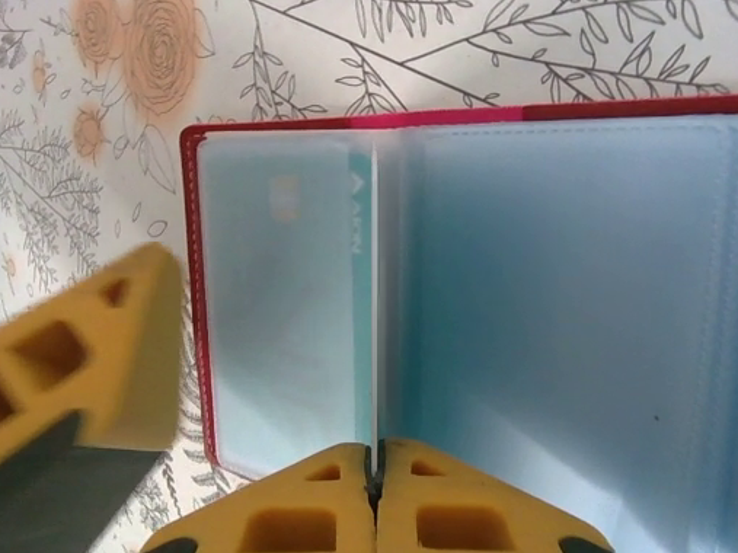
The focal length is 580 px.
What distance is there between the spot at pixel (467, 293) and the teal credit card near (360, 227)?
~29 mm

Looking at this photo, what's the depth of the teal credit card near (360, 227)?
~129 mm

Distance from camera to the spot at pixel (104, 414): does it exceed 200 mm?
no

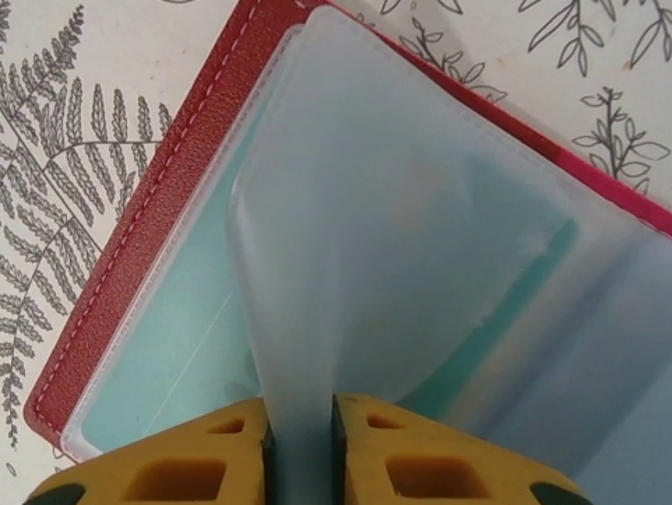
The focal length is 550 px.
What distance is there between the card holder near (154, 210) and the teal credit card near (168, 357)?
~30 mm

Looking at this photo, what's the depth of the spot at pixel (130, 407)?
~114 mm

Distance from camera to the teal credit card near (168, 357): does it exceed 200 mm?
no

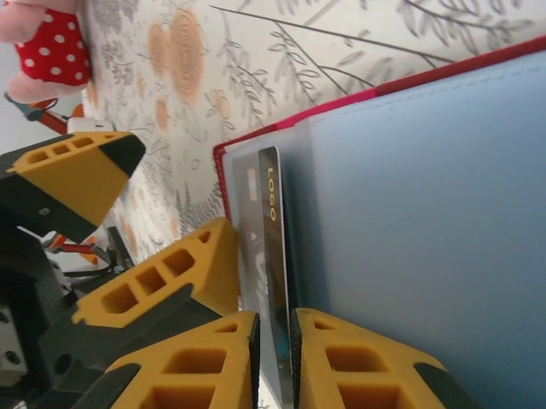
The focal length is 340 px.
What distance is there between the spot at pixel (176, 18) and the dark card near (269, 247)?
~138 mm

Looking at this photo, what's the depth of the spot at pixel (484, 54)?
~65 mm

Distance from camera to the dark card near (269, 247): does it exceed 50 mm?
yes

